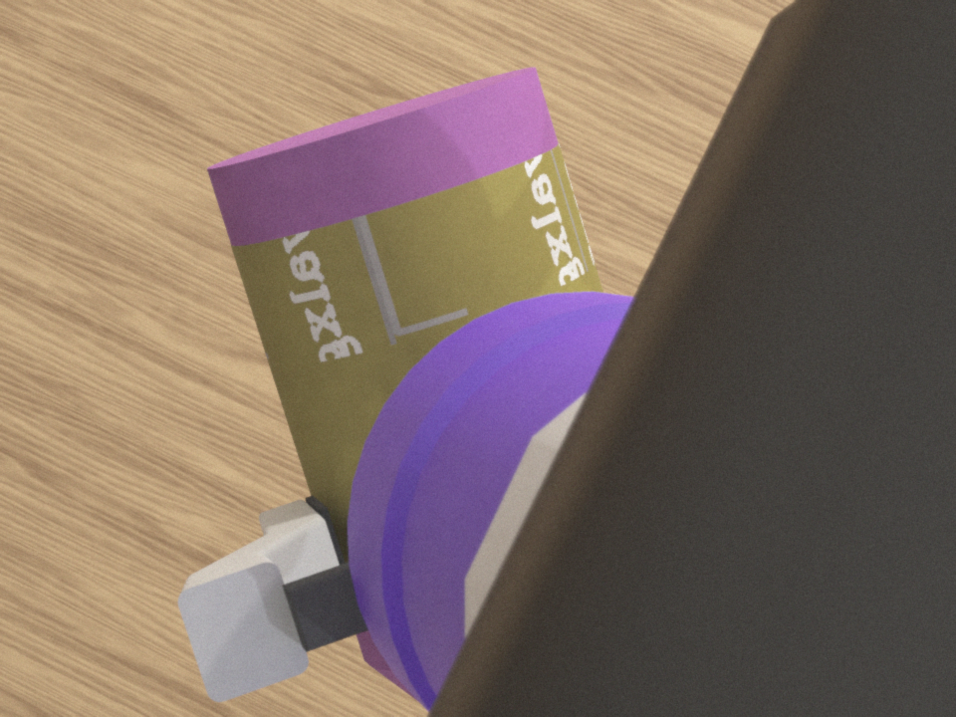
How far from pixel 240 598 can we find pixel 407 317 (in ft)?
0.217

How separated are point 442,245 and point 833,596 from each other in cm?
25.5

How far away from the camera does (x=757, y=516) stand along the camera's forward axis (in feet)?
0.703

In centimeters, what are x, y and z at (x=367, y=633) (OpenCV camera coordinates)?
(-2.1, 5.2, 48.4)

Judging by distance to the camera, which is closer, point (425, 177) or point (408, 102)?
point (425, 177)

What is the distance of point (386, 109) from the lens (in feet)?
1.658

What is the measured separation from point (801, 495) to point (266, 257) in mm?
266

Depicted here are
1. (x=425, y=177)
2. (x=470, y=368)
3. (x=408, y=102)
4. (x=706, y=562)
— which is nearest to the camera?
(x=706, y=562)

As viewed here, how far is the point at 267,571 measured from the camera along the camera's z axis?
42.0cm

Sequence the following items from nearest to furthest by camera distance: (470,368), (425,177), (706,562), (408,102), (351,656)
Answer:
(706,562), (470,368), (425,177), (408,102), (351,656)

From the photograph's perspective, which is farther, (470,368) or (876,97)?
(470,368)

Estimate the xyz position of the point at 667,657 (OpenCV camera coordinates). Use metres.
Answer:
(0.016, 0.025, 0.214)

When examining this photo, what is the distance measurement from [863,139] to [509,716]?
6.0 cm

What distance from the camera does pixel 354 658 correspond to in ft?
4.263

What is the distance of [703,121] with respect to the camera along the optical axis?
135.8 centimetres

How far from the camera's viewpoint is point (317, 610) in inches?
16.39

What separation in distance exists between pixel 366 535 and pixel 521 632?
0.545 ft

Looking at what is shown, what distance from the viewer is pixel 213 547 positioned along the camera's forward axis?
131.2 centimetres

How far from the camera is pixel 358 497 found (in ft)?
1.332

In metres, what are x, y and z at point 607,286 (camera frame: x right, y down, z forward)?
(0.068, -0.038, 1.340)

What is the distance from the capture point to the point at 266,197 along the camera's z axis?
463mm

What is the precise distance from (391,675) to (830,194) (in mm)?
271

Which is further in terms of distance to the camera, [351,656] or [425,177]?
[351,656]
